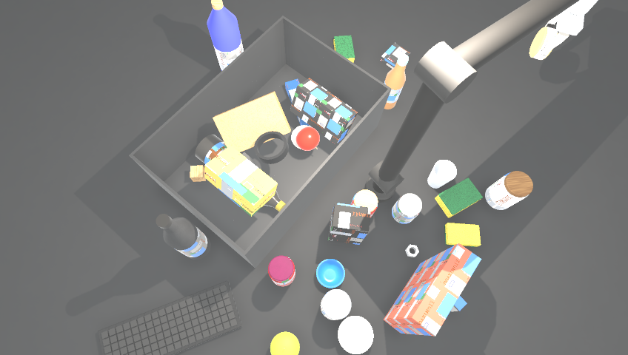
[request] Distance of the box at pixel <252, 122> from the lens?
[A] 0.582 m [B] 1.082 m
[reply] [B] 1.082 m
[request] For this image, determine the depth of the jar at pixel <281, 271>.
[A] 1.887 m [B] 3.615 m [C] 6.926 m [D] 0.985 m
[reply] [D] 0.985 m
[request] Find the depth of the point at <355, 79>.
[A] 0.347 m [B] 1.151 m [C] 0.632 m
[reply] [B] 1.151 m
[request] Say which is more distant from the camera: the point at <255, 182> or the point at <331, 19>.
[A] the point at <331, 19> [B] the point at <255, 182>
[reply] [A] the point at <331, 19>
